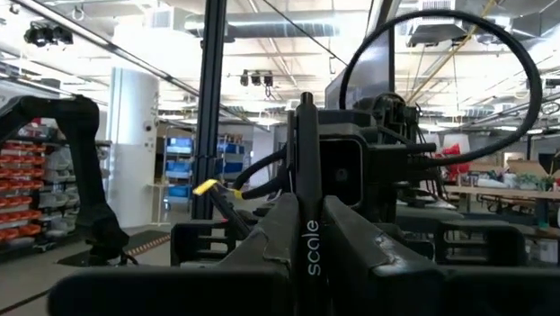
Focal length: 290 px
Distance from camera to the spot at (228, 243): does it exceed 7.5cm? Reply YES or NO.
YES
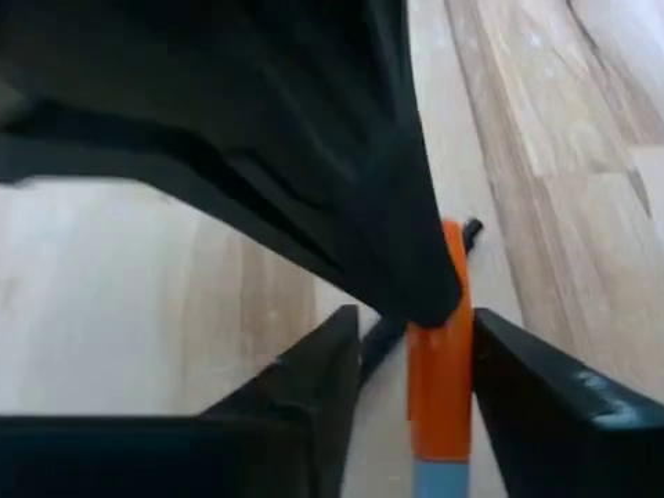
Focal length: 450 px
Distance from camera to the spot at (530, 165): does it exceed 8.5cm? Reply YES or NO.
YES
